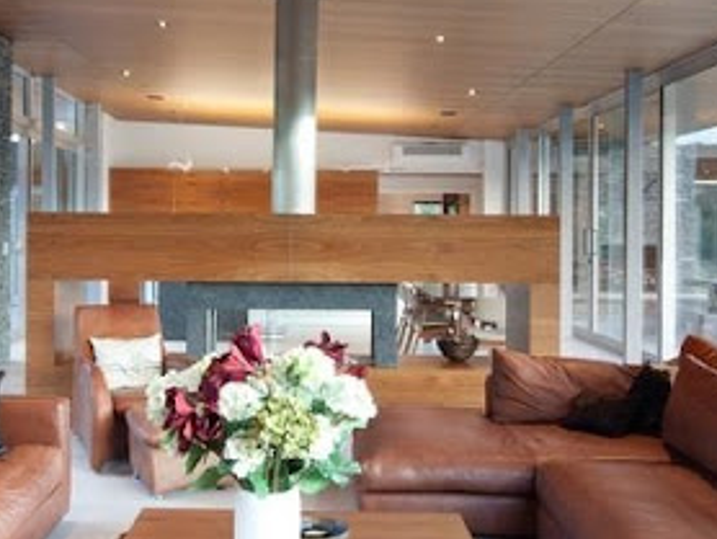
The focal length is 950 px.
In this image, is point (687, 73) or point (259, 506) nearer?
point (259, 506)

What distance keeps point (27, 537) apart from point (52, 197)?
6.88m

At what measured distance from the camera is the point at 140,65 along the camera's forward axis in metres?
8.76

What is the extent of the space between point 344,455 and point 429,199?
12.7m

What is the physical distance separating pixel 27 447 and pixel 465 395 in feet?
10.6

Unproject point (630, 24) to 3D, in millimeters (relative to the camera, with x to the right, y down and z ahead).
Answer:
(1957, -1775, 7018)

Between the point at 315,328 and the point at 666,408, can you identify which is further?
the point at 315,328

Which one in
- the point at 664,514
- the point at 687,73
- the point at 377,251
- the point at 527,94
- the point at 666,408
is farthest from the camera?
the point at 527,94

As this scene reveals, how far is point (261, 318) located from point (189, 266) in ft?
3.72

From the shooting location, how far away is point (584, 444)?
407 cm

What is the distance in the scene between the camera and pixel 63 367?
20.3 ft

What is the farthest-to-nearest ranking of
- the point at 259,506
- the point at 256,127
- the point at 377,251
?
the point at 256,127 > the point at 377,251 > the point at 259,506

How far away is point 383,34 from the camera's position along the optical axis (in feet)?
24.2

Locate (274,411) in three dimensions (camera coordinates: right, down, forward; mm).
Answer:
(-196, 327, 2174)

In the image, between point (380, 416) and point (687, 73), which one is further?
point (687, 73)

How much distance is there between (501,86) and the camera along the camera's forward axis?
383 inches

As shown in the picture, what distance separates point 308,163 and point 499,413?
2.57 meters

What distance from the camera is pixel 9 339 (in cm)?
821

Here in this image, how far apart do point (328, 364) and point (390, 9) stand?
4.79 m

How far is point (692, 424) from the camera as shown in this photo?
374cm

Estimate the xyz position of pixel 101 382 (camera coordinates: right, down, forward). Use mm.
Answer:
(-1397, 616, 5063)

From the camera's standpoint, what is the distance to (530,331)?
655 centimetres

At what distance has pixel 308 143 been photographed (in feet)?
20.8
